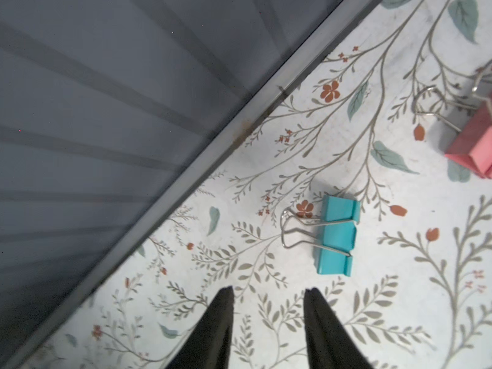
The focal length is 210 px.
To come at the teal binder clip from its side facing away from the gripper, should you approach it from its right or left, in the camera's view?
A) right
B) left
A
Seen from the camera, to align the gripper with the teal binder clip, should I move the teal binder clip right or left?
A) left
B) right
A
